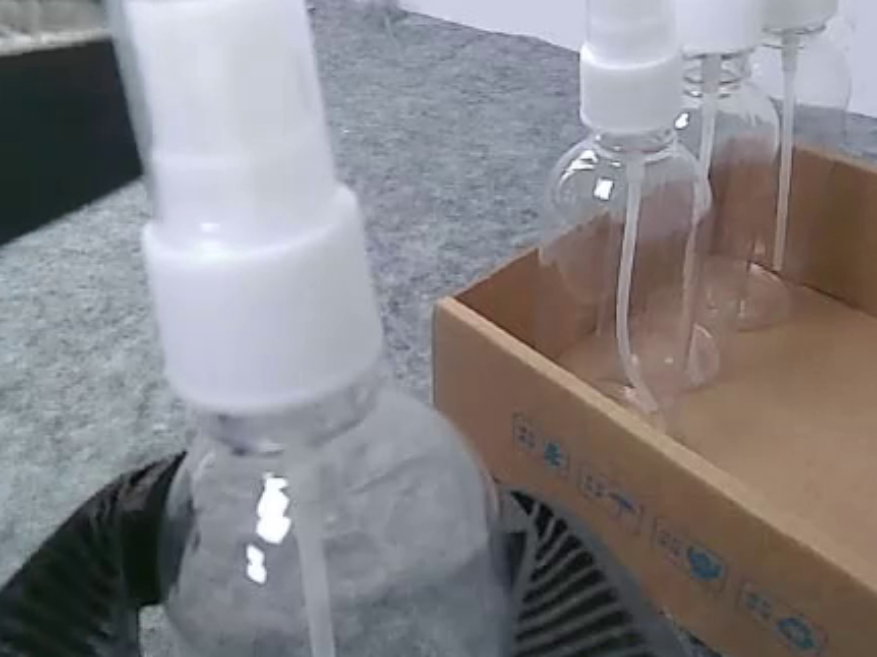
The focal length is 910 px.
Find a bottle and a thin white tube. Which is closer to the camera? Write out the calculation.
Bottle: pixel (625, 214), depth ≈ 23.9 cm
Thin white tube: pixel (788, 39), depth ≈ 27.3 cm
Comparison: 23.9 < 27.3
Closer to the camera: bottle
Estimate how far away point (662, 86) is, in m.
0.220
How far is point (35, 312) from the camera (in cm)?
35.7
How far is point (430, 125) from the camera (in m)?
0.470
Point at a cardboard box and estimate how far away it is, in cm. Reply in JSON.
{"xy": [839, 558], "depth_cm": 18.7}
